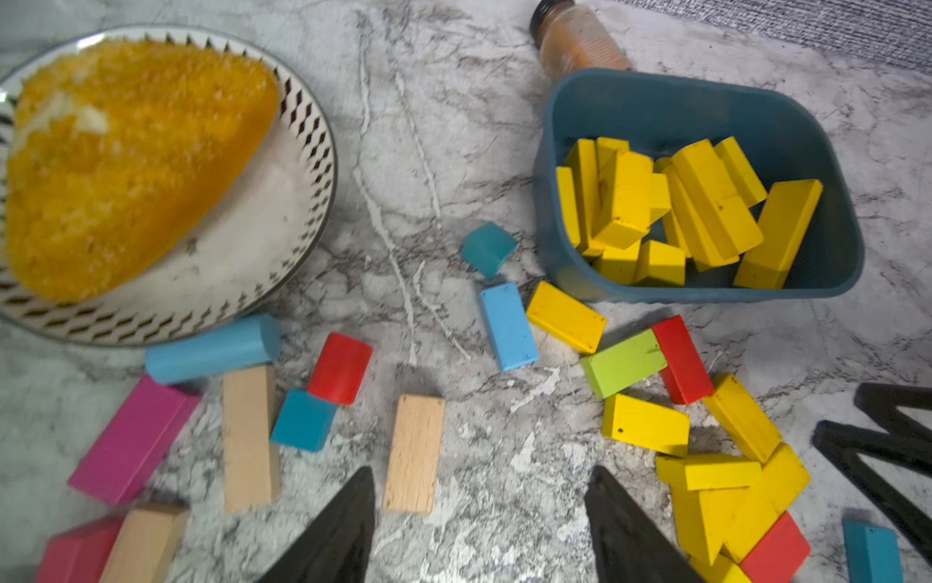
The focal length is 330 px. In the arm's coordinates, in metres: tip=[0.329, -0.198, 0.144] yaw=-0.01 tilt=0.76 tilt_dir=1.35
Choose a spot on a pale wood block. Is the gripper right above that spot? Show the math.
Pale wood block: at (419, 421)
Where the gripper would land: (441, 437)
Gap right in the picture ≈ -0.014 m
Gap up in the picture ≈ 0.008 m
Picture right, in the arm's axes = (cos(yaw), sin(yaw)) = (cos(-0.01), sin(-0.01)) = (1.000, -0.010)
Picture up, in the arm's axes = (-sin(yaw), cos(yaw)) = (0.010, 1.000)
Move = gap right * picture right + gap up * picture up = -0.014 * (1.000, -0.010) + 0.008 * (0.010, 1.000) = (-0.014, 0.008) m
New position = tip + move = (0.329, -0.198) + (-0.014, 0.008) = (0.315, -0.190) m
Length of the move = sqrt((-0.014)^2 + 0.008^2) = 0.016 m
Lined up (within 0.02 m)? 0.016 < 0.02, so yes
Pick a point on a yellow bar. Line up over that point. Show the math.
Yellow bar: at (736, 233)
Where the gripper would land: (441, 437)
Gap right in the picture ≈ 0.214 m
Gap up in the picture ≈ 0.131 m
Picture right, in the arm's axes = (cos(yaw), sin(yaw)) = (cos(-0.01), sin(-0.01)) = (1.000, -0.010)
Picture up, in the arm's axes = (-sin(yaw), cos(yaw)) = (0.010, 1.000)
Move = gap right * picture right + gap up * picture up = 0.214 * (1.000, -0.010) + 0.131 * (0.010, 1.000) = (0.215, 0.129) m
New position = tip + move = (0.329, -0.198) + (0.215, 0.129) = (0.544, -0.069) m
Length of the move = sqrt(0.215^2 + 0.129^2) = 0.251 m
Already lined up (within 0.02 m)? 0.251 >= 0.02, so no
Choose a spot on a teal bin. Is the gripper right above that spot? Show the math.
Teal bin: at (661, 112)
Where the gripper would land: (441, 437)
Gap right in the picture ≈ 0.176 m
Gap up in the picture ≈ 0.236 m
Picture right, in the arm's axes = (cos(yaw), sin(yaw)) = (cos(-0.01), sin(-0.01)) = (1.000, -0.010)
Picture up, in the arm's axes = (-sin(yaw), cos(yaw)) = (0.010, 1.000)
Move = gap right * picture right + gap up * picture up = 0.176 * (1.000, -0.010) + 0.236 * (0.010, 1.000) = (0.178, 0.234) m
New position = tip + move = (0.329, -0.198) + (0.178, 0.234) = (0.507, 0.036) m
Length of the move = sqrt(0.178^2 + 0.234^2) = 0.294 m
Lined up (within 0.02 m)? 0.294 >= 0.02, so no
